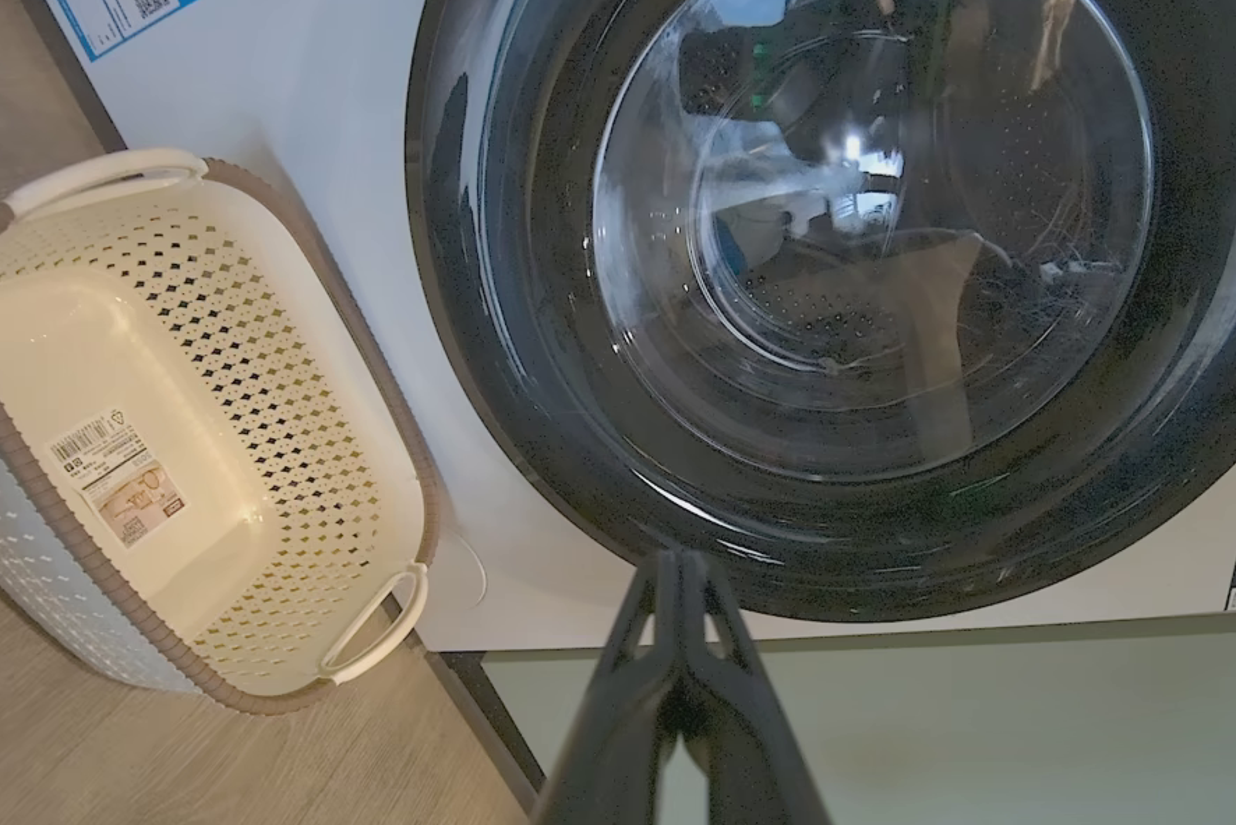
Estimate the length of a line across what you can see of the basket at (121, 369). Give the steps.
Physical size ~ 29.4 cm
Edges: (16, 193), (318, 697)
Apparent size = sqrt((318 - 16)**2 + (697 - 193)**2) = 588 px
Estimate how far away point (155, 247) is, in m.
0.43
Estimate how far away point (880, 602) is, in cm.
45.4
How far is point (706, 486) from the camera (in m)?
0.46
